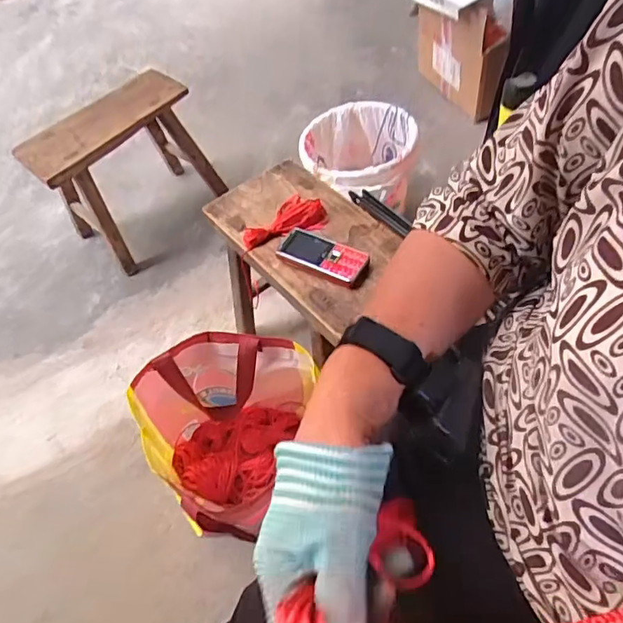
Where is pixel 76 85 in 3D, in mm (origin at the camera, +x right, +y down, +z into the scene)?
(-693, -666, 1575)

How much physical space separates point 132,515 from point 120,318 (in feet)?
1.41

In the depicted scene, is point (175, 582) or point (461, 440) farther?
point (175, 582)

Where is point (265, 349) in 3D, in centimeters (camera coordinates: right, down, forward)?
(-6.1, 5.1, 70.8)

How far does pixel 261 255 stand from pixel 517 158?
466mm

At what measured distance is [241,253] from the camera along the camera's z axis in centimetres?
76.9

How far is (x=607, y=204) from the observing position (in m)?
0.26

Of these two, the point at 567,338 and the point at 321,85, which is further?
the point at 321,85

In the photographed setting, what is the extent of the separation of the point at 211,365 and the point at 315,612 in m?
0.51

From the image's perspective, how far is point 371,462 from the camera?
286 millimetres

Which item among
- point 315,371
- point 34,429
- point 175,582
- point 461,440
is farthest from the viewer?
point 34,429

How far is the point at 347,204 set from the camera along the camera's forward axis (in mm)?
770

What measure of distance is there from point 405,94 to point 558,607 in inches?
48.40

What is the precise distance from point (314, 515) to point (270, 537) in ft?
0.10

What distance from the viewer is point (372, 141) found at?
105.7cm

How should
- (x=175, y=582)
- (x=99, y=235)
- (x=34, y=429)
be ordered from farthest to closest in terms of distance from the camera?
1. (x=99, y=235)
2. (x=34, y=429)
3. (x=175, y=582)

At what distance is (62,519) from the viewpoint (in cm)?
87.2

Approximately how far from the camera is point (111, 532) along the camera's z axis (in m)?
0.85

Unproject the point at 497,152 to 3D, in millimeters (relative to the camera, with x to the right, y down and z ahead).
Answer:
(131, -112, 368)

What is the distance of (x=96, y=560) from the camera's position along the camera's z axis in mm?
829

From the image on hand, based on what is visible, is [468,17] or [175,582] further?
[468,17]

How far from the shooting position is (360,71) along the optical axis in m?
1.32

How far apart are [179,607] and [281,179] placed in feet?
2.19
